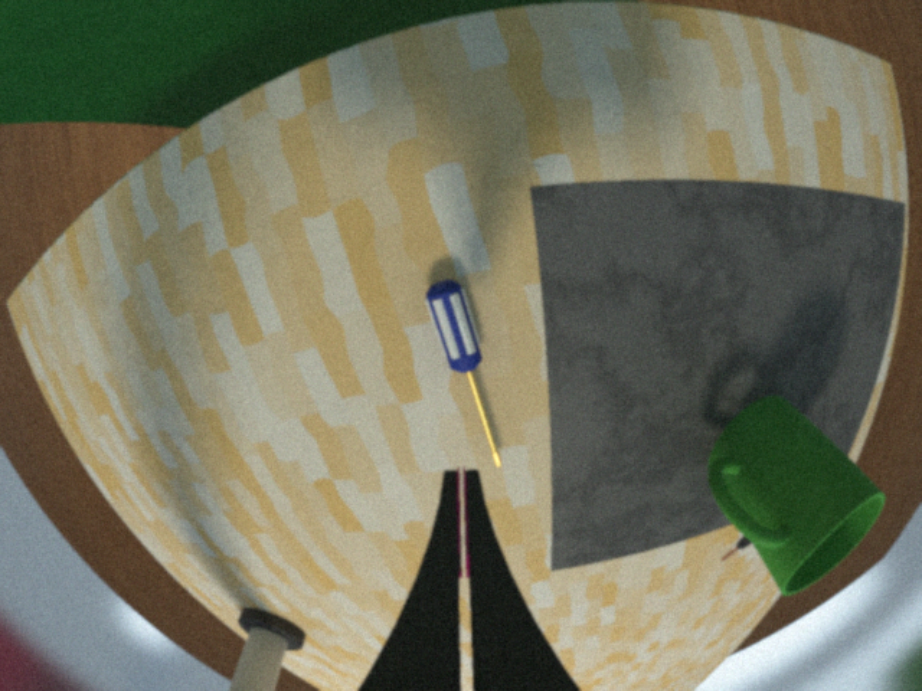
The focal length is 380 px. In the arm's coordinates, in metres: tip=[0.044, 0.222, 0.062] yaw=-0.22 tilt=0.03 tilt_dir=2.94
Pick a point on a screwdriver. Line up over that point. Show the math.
Screwdriver: at (458, 339)
Spot straight below the gripper: (463, 377)
Gap right in the image ≈ -0.001 m
Gap up in the image ≈ 0.029 m
Image right, in the arm's axes = (cos(yaw), sin(yaw)) = (cos(-0.22), sin(-0.22)) = (0.976, -0.218)
Image up, in the arm's axes = (-sin(yaw), cos(yaw)) = (0.218, 0.976)
Move = gap right * image right + gap up * image up = -0.001 * (0.976, -0.218) + 0.029 * (0.218, 0.976) = (0.005, 0.029) m
Target = tip + move = (0.044, 0.222) + (0.005, 0.029) = (0.049, 0.251) m
Length of the move = sqrt(0.005^2 + 0.029^2) = 0.029 m
Lined up already (within 0.02 m)? 0.029 >= 0.02, so no
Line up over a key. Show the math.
Key: at (739, 546)
Spot straight below the gripper: (463, 377)
Gap right in the image ≈ 0.278 m
Gap up in the image ≈ -0.206 m
Image right, in the arm's axes = (cos(yaw), sin(yaw)) = (cos(-0.22), sin(-0.22)) = (0.976, -0.218)
Image up, in the arm's axes = (-sin(yaw), cos(yaw)) = (0.218, 0.976)
Move = gap right * image right + gap up * image up = 0.278 * (0.976, -0.218) + (-0.206) * (0.218, 0.976) = (0.226, -0.262) m
Target = tip + move = (0.044, 0.222) + (0.226, -0.262) = (0.270, -0.040) m
Length of the move = sqrt(0.226^2 + (-0.262)^2) = 0.346 m
Lined up already (within 0.02 m)? 0.346 >= 0.02, so no
